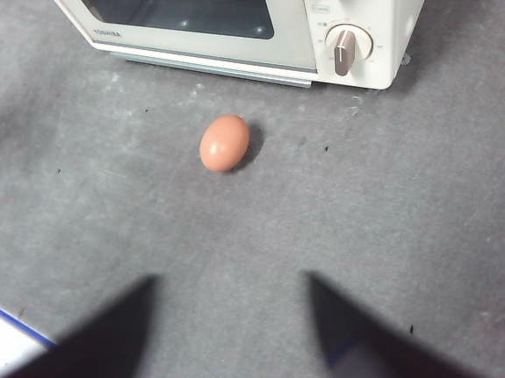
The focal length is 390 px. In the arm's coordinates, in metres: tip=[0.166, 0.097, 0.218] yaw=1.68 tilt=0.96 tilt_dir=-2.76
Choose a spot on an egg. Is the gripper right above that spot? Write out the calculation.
Egg: pixel (225, 141)
Going straight down, the gripper lands at: (328, 367)
Offset right in the picture: about -0.064 m
Offset up in the picture: about 0.186 m
Picture right, in the arm's axes = (cos(yaw), sin(yaw)) = (cos(1.68), sin(1.68)) = (-0.109, 0.994)
Picture up, in the arm's axes = (-sin(yaw), cos(yaw)) = (-0.994, -0.109)
Move = offset right * picture right + offset up * picture up = -0.064 * (-0.109, 0.994) + 0.186 * (-0.994, -0.109) = (-0.178, -0.084) m
Target = tip + move = (0.166, 0.097) + (-0.178, -0.084) = (-0.012, 0.013) m
Distance to move = sqrt((-0.178)^2 + (-0.084)^2) = 0.197 m
Lined up (within 0.02 m)? 0.197 >= 0.02, so no
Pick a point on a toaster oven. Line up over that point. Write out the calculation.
Toaster oven: pixel (299, 32)
Going straight down, the gripper lands at: (328, 367)
Offset right in the picture: about 0.019 m (measured in the arm's xy plane; from this camera angle, the point appears left of the landing spot)
Offset up in the picture: about 0.242 m
Picture right, in the arm's axes = (cos(yaw), sin(yaw)) = (cos(1.68), sin(1.68)) = (-0.109, 0.994)
Picture up, in the arm's axes = (-sin(yaw), cos(yaw)) = (-0.994, -0.109)
Move = offset right * picture right + offset up * picture up = 0.019 * (-0.109, 0.994) + 0.242 * (-0.994, -0.109) = (-0.243, -0.007) m
Target = tip + move = (0.166, 0.097) + (-0.243, -0.007) = (-0.077, 0.090) m
Distance to move = sqrt((-0.243)^2 + (-0.007)^2) = 0.243 m
Lined up already (within 0.02 m)? 0.243 >= 0.02, so no
